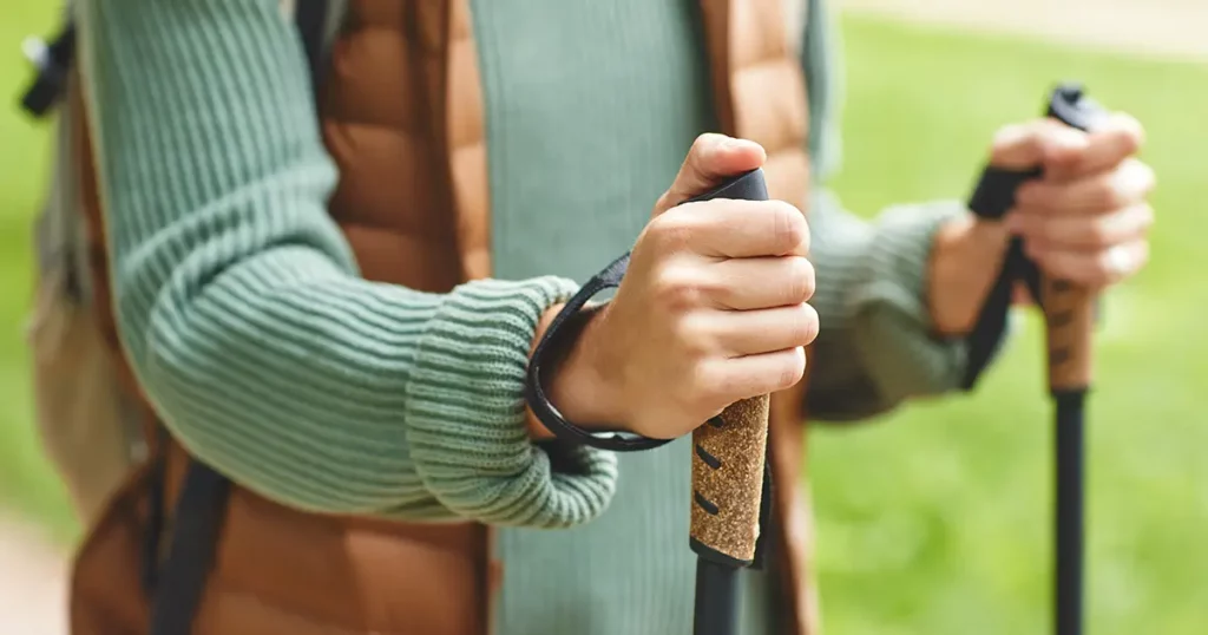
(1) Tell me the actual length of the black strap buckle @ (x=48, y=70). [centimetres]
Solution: The maximum extent of the black strap buckle @ (x=48, y=70) is roughly 6.1 centimetres.
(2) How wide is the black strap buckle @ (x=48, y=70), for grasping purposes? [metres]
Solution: The real-world width of the black strap buckle @ (x=48, y=70) is close to 0.031 metres.
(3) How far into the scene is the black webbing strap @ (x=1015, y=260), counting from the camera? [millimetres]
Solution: The camera sees the black webbing strap @ (x=1015, y=260) at a depth of 1243 millimetres.
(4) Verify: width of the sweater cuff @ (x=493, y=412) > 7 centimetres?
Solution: yes
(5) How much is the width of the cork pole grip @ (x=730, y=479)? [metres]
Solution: The breadth of the cork pole grip @ (x=730, y=479) is about 0.033 metres.
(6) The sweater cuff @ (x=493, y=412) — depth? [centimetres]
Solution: The depth of the sweater cuff @ (x=493, y=412) is 97.1 centimetres.
